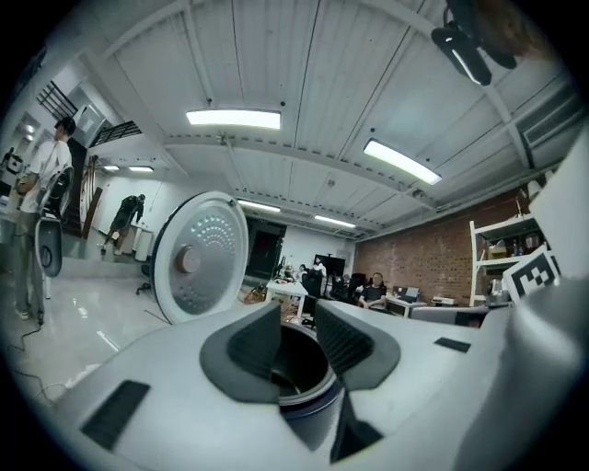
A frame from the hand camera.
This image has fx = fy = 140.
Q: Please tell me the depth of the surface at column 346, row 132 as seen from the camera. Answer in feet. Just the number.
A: 5.2
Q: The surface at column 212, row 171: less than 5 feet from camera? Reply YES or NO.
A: NO.
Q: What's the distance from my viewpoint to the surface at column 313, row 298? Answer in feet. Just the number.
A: 7.0
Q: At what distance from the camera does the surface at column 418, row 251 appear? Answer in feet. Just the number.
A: 8.7
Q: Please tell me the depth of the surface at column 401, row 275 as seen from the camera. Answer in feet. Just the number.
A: 9.8
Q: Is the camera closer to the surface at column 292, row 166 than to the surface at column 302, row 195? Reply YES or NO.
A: YES.
